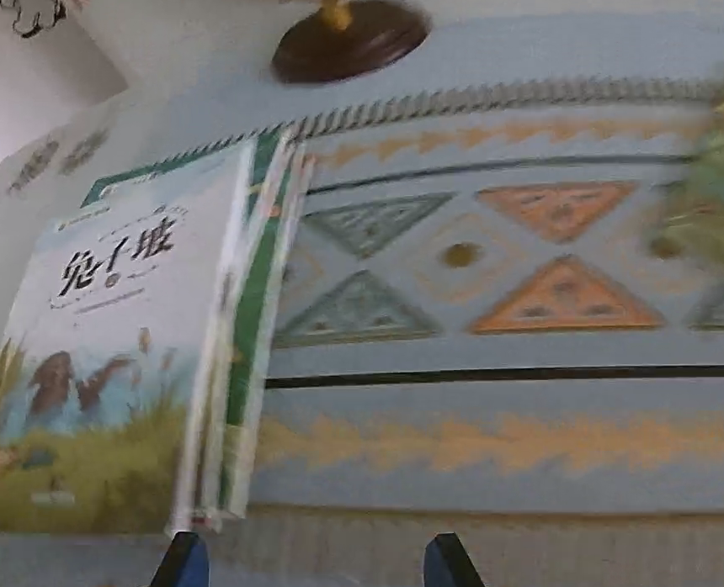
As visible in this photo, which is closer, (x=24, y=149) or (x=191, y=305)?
(x=191, y=305)

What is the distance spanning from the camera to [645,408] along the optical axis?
179mm

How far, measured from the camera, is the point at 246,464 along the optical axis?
0.20m

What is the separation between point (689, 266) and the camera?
0.684ft

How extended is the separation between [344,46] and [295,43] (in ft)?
0.19

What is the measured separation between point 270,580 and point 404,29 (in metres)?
0.40

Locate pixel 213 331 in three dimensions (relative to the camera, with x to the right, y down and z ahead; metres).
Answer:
(-0.064, 0.015, 0.217)

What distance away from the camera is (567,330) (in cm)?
21.0

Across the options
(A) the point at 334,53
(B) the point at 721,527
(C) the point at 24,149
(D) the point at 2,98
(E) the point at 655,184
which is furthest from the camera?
(D) the point at 2,98

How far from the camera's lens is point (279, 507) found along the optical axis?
0.20 m

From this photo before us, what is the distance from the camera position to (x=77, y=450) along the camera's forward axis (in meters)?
0.20

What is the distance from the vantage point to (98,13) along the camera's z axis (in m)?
0.48

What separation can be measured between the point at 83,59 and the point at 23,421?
2149 mm

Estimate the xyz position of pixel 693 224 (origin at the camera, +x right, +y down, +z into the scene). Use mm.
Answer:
(161, -43, 217)

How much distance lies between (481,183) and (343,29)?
0.23 metres

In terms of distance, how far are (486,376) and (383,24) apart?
322 millimetres

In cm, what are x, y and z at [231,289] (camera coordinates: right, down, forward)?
(-6.0, -0.3, 23.6)

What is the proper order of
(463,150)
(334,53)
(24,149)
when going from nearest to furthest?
(463,150)
(334,53)
(24,149)

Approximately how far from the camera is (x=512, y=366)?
20.8 centimetres

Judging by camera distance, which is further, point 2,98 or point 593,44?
point 2,98

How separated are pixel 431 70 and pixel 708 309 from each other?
25.6 cm

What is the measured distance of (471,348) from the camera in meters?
0.22

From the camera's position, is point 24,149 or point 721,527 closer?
point 721,527
